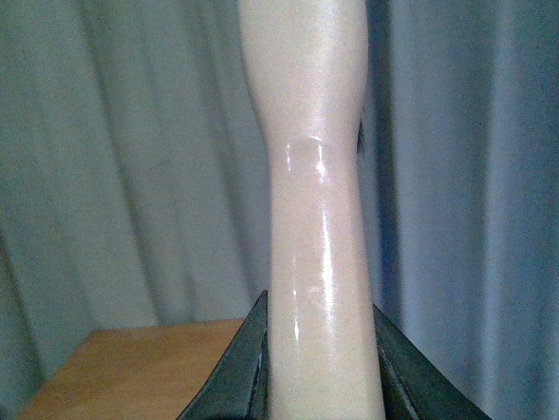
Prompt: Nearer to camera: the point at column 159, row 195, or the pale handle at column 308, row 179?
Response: the pale handle at column 308, row 179

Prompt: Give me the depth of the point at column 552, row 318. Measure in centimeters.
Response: ~63.3cm

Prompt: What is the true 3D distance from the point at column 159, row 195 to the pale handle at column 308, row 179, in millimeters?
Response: ~596mm

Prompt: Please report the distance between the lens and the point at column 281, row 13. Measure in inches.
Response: ~3.9in

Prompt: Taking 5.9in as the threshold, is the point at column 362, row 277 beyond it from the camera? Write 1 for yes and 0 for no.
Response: 0

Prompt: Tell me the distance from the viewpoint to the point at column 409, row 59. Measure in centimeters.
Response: ~55.3cm

